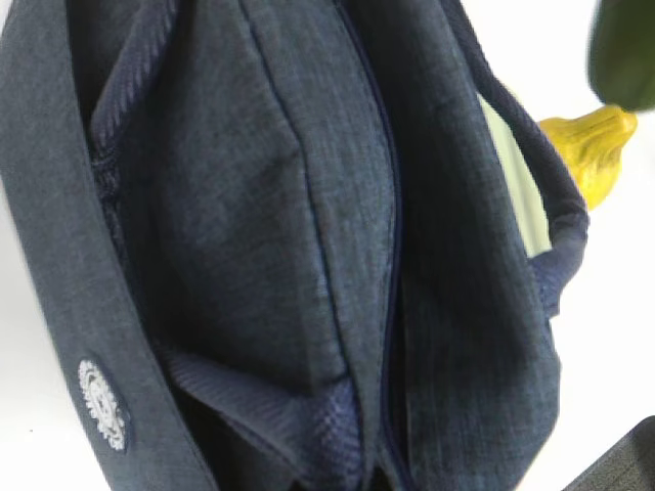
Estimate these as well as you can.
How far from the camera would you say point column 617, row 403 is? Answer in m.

roughly 0.376 metres

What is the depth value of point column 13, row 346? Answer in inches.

roughly 10.4 inches

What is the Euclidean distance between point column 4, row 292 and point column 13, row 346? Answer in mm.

roughly 29 millimetres

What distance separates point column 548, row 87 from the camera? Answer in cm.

roughly 40.1 centimetres

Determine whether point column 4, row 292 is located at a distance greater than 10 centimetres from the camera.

yes

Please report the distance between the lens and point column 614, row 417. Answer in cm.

roughly 37.5 centimetres

